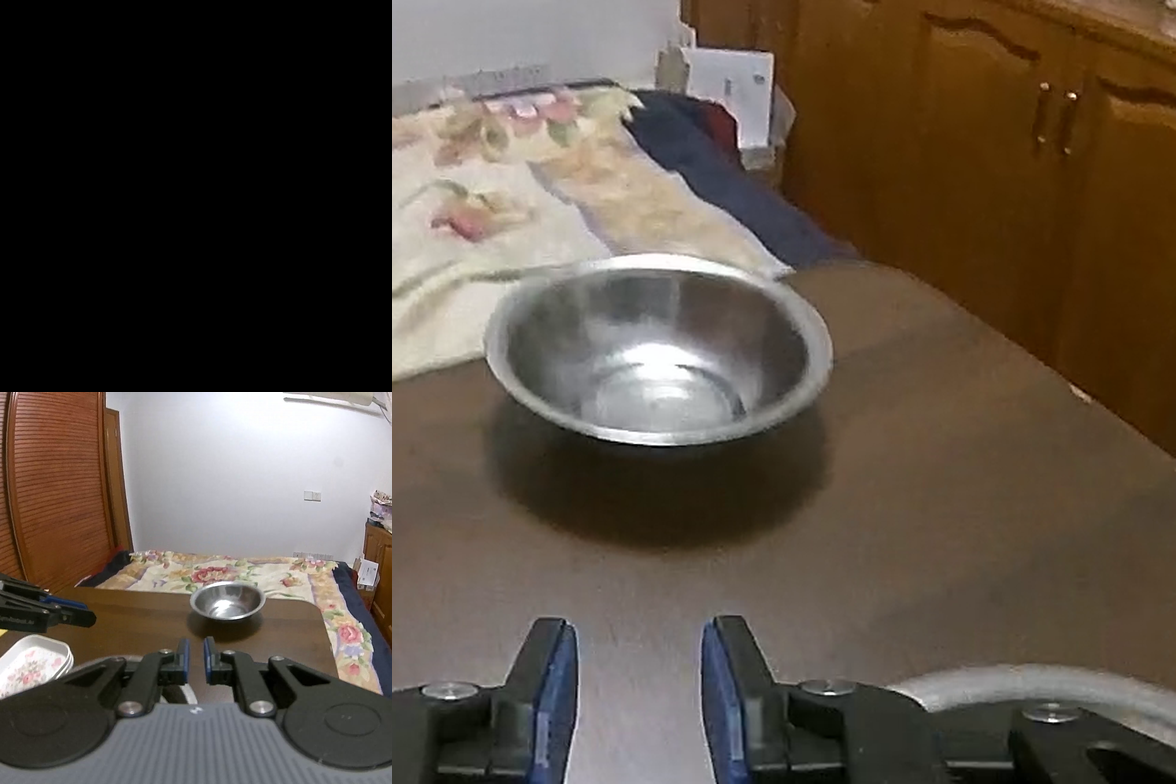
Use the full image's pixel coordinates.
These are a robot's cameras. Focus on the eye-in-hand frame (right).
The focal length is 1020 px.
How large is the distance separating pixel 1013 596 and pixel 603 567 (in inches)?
5.66

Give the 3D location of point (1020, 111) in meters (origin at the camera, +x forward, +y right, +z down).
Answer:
(1.574, 0.386, -0.446)

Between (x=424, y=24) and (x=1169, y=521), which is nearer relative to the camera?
(x=1169, y=521)

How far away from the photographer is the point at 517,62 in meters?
2.159

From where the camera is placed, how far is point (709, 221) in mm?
1211

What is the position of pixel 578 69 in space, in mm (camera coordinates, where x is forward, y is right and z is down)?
(2250, -463, -748)

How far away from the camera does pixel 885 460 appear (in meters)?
0.409

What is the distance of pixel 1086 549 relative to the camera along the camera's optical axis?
0.376 m

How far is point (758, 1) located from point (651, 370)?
1831 mm

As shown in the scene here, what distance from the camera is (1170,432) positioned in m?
1.493

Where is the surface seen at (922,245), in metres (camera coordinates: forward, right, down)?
(1.871, 0.259, -0.268)

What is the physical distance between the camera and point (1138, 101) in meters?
1.375

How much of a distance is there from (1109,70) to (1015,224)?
33.3cm

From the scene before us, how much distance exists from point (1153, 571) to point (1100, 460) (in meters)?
0.066

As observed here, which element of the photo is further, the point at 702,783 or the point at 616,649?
the point at 616,649

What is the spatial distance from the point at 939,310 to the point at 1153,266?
3.432 ft

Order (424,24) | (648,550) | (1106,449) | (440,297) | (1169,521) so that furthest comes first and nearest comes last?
(424,24), (440,297), (1106,449), (1169,521), (648,550)

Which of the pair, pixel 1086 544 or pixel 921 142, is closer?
pixel 1086 544

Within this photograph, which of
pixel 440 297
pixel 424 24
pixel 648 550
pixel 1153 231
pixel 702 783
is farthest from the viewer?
pixel 424 24

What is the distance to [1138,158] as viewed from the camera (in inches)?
55.40

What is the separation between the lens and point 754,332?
432mm

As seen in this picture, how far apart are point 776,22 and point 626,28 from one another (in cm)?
42.5

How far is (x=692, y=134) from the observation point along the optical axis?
56.71 inches
